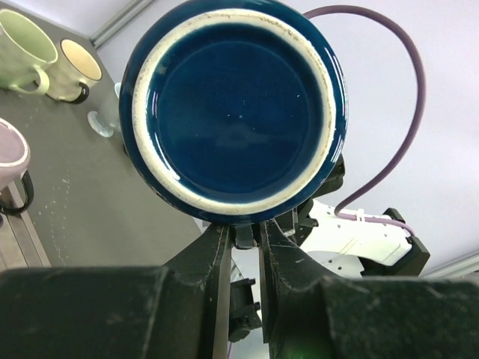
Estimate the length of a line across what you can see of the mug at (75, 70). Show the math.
True span ≈ 11.4 cm
Endpoints: (64, 101), (84, 48)
Span in pixels = √((84 - 64)² + (101 - 48)²) = 57 px
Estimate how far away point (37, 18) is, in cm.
65.2
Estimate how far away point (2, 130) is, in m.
0.327
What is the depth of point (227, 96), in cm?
10.8
